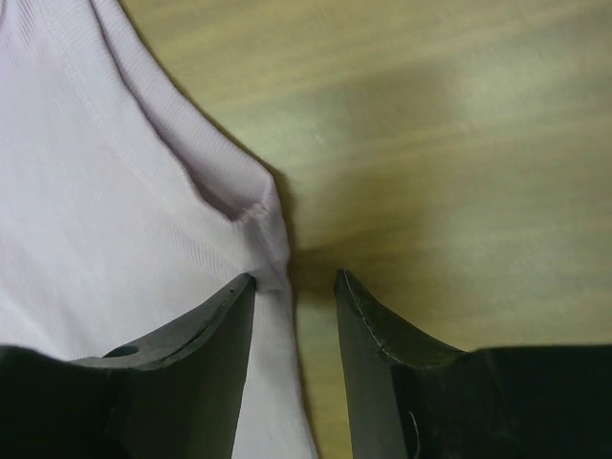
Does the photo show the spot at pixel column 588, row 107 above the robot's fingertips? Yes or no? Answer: yes
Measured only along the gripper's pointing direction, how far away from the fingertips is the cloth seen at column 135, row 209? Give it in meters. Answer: 0.033 m
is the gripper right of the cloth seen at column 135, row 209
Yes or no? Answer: yes
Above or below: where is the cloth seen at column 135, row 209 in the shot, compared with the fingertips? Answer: above
